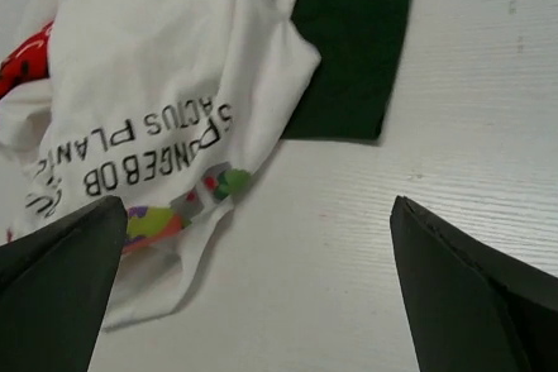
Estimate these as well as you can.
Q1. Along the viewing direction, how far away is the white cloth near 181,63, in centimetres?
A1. 39.3 centimeters

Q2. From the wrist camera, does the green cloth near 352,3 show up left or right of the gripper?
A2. right

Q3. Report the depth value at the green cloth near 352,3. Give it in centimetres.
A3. 41.3 centimeters

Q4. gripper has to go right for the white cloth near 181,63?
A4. no

